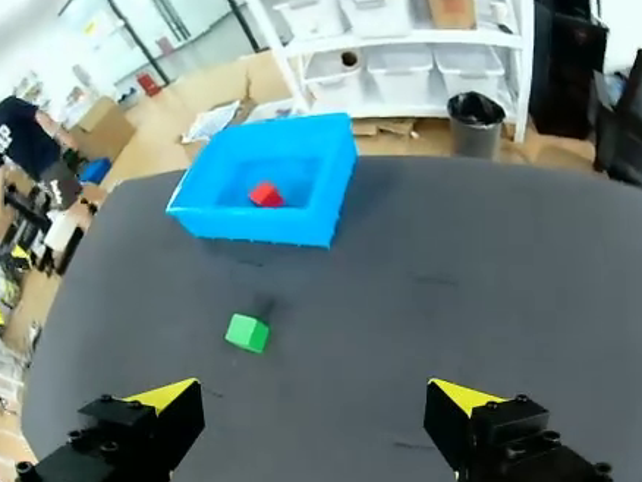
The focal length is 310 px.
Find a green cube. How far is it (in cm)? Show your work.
Position in the image: (248, 333)
Edge pixels: (229, 325), (267, 340)
Span in pixels = √((267 − 229)² + (340 − 325)²) = 41 px
True span ≈ 4.3 cm
Depth = focal length × true span ÷ span in pixels = 310 × 4.3 ÷ 41 = 32.5 cm
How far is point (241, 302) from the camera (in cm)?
35.4
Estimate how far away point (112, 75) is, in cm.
294.6
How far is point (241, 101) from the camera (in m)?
1.565
